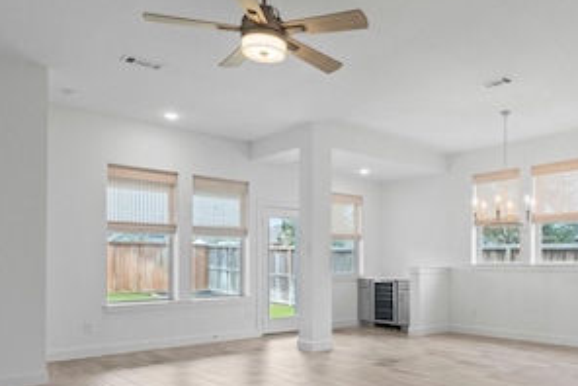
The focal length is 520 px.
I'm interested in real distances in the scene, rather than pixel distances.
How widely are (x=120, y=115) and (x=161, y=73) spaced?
71.0 inches

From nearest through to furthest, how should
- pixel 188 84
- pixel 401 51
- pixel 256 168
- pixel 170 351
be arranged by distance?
pixel 401 51
pixel 188 84
pixel 170 351
pixel 256 168

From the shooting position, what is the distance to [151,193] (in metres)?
7.36

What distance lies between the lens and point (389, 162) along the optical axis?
7.72 meters

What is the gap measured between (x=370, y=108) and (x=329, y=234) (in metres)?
1.68

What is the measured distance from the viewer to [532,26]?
12.6ft

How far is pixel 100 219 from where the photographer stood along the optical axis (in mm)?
6878

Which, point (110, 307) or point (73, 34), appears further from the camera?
point (110, 307)

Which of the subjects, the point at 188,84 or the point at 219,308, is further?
the point at 219,308

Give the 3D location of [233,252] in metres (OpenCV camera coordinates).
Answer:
(-0.75, 0.93, 8.03)

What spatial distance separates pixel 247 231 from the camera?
26.4 ft

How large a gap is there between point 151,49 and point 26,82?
1283 millimetres

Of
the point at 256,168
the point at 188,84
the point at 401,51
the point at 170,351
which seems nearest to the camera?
the point at 401,51

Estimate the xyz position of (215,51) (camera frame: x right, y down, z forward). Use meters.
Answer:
(-0.55, -1.16, 4.89)

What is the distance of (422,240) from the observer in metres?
8.72

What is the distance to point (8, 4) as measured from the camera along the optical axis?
4.33 meters

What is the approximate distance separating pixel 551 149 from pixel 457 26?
3.75m

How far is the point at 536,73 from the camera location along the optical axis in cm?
474

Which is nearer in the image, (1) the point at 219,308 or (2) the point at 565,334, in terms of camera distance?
(2) the point at 565,334

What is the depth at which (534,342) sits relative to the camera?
6657 millimetres

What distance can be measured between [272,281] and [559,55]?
547cm

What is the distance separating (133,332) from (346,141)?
3649 mm

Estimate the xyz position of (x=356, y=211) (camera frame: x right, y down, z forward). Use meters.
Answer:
(1.27, 0.36, 9.38)
